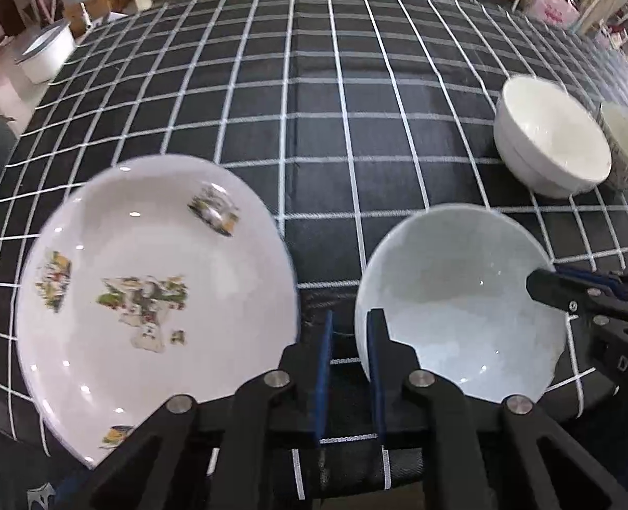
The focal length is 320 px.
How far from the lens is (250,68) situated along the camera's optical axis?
0.269m

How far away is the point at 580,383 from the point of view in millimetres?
160

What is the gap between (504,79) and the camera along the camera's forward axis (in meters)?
0.274

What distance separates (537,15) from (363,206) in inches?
75.93

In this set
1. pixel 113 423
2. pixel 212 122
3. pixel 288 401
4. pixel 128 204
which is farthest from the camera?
pixel 212 122

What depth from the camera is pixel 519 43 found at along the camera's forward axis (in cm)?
31.2

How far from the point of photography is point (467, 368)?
0.160 m

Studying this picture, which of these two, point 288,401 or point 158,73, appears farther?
point 158,73

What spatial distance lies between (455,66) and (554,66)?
0.202m

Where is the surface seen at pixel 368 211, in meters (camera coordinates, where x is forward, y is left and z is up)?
(0.212, -0.037, 0.029)

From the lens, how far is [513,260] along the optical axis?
14.8 centimetres

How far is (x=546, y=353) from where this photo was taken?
0.131m

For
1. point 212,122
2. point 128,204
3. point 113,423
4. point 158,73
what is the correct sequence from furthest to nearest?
point 158,73 → point 212,122 → point 128,204 → point 113,423

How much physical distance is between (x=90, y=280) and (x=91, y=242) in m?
0.025

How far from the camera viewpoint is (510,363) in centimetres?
14.8

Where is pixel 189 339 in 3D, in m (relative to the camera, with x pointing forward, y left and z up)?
(0.159, 0.068, -0.046)

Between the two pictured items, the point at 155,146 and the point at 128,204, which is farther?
the point at 155,146

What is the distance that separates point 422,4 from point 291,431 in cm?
50.7

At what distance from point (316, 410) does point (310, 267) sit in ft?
0.425

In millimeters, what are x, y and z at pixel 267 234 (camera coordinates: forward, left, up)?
(158, 23, 10)

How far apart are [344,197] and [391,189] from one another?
0.035 m

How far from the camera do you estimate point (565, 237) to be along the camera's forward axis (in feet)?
0.668

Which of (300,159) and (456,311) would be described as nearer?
(456,311)
